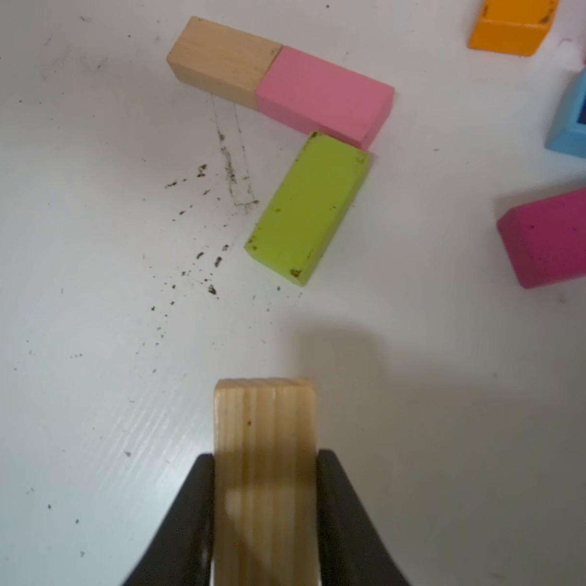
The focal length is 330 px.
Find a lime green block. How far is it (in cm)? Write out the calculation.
Location: (309, 204)
Edges: (273, 269), (343, 143)
Size in pixels = sqrt((343 - 273)**2 + (269 - 143)**2) = 144 px
Physical size ~ 6.3 cm
Depth = focal length * physical size / size in pixels = 330 * 6.3 / 144 = 14.4 cm
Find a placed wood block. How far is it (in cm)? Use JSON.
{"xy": [514, 23], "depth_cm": 14.2}
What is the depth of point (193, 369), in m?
0.155
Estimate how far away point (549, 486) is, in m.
0.119
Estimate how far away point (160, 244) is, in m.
0.174
